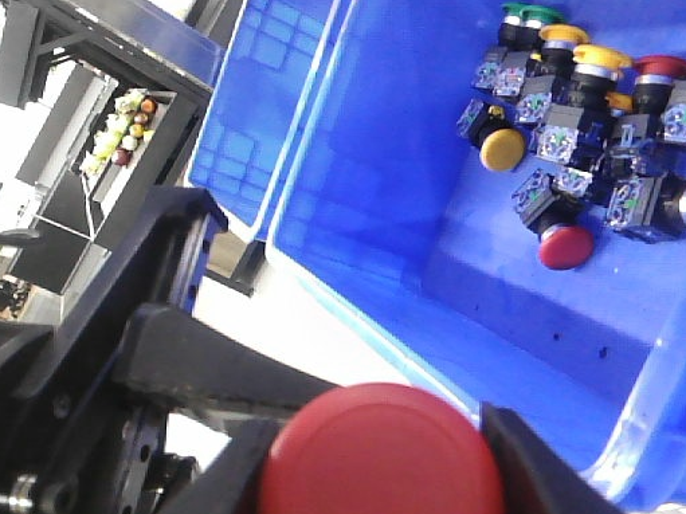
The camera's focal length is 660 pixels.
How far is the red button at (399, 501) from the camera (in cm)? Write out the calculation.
True size ≈ 3.4 cm
Edge pixels: (259, 501), (502, 501)
Apparent size = 502 − 259 = 243 px
Distance = focal length × true size / apparent size = 660 × 3.4 / 243 = 9.2 cm
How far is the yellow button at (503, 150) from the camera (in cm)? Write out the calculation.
True size ≈ 3.5 cm
Edge pixels: (503, 129), (503, 171)
Apparent size = 171 − 129 = 42 px
Distance = focal length × true size / apparent size = 660 × 3.5 / 42 = 55.0 cm
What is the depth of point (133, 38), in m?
0.921
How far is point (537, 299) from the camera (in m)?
0.505
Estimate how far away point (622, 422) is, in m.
0.219
